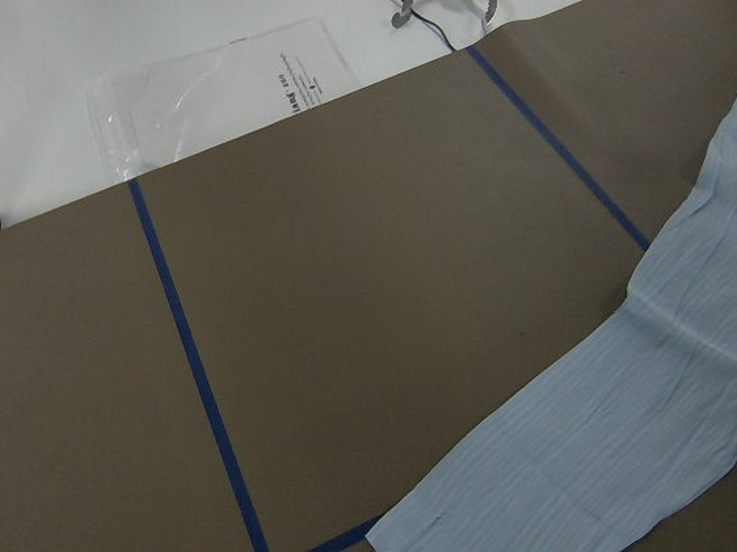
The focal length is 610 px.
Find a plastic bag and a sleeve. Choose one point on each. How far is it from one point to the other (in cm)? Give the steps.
Plastic bag: at (209, 80), depth ~ 80.0 cm
Sleeve: at (628, 434), depth ~ 46.2 cm
Difference in the image plane ~ 53.0 cm
Depth difference = 80.0 - 46.2 = 33.8 cm
Straight-line distance = sqrt(difference in the image plane**2 + depth difference**2) = sqrt(53.0**2 + 33.8**2) = 62.9 cm
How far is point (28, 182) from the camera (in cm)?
73.7
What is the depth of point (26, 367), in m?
0.522
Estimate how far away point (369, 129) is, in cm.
62.2
